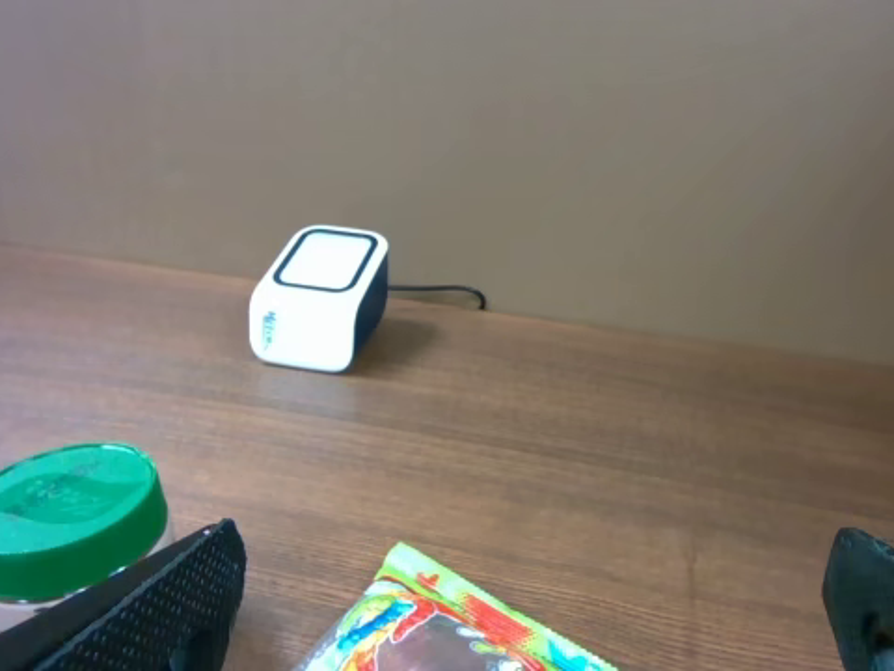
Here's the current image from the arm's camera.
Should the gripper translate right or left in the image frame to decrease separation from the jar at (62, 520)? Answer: left
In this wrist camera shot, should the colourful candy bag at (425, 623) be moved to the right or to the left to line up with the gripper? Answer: right
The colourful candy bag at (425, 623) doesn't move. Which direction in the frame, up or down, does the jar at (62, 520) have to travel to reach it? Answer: down
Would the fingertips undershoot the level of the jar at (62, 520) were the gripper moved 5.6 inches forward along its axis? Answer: no
